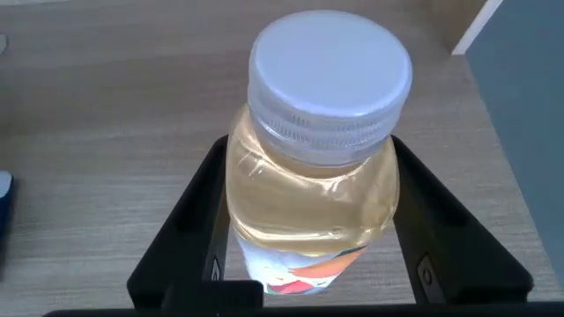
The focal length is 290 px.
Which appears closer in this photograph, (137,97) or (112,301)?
(112,301)

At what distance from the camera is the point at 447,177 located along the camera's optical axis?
0.928 ft

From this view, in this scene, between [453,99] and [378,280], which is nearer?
[378,280]

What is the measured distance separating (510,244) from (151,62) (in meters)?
0.436

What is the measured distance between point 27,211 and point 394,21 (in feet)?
1.546

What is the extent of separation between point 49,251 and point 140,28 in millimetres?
294

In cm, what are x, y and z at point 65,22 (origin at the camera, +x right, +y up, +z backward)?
(-30.2, 18.9, -40.0)

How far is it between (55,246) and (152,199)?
0.096 m

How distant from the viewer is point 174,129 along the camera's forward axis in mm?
317

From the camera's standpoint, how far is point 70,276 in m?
0.253

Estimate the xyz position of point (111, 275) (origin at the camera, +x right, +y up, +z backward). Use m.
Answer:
(-0.150, -0.106, -0.253)

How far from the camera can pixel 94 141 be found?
12.38 inches

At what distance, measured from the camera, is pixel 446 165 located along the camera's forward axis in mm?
288

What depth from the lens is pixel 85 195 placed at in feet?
0.939

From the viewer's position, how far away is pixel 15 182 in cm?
29.5

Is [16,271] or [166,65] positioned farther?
[166,65]

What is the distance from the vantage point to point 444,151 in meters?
0.296
